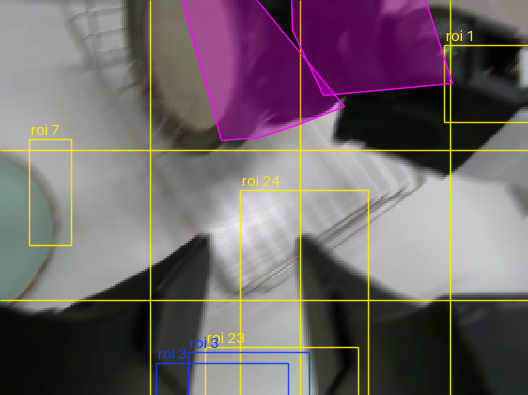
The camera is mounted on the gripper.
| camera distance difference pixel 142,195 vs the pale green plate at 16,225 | 6.5 cm |
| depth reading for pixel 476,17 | 18.2 cm |
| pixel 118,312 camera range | 6.4 cm |
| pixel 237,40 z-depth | 29.7 cm |
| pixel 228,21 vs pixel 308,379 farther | pixel 308,379 |
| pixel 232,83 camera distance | 32.3 cm |
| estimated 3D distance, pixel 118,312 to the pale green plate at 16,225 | 36.3 cm |
